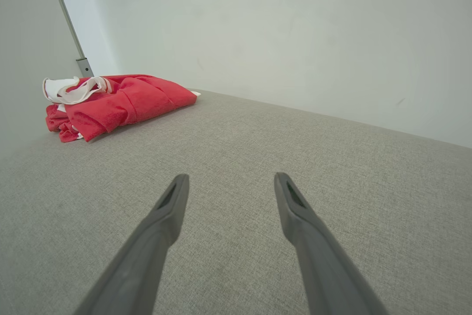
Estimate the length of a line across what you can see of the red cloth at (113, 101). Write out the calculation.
True size ≈ 24.9 cm
Edge pixels: (47, 126), (171, 81)
Size in the image = √((171 - 47)² + (126 - 81)²) = 132 px
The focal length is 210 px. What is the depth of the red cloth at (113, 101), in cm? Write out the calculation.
Distance from the camera = focal length · true size / size in the image = 210 · 24.9 / 132 = 39.6 cm
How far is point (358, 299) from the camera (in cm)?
5.4
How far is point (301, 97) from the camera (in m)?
0.58
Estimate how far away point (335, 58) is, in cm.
48.7
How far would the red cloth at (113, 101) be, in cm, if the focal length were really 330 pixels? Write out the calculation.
Distance from the camera = focal length · true size / size in the image = 330 · 24.9 / 132 = 62.2 cm
